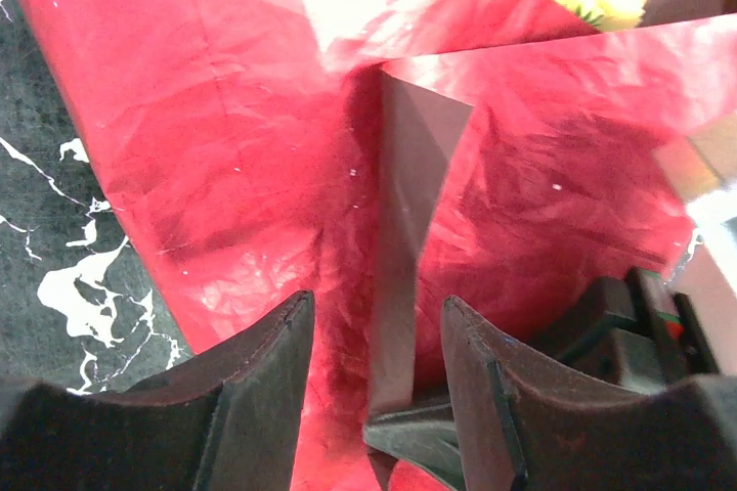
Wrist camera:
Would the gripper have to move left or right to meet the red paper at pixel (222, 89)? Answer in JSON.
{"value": "left"}
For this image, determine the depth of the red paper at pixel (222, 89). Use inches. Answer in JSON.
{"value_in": 5.4}
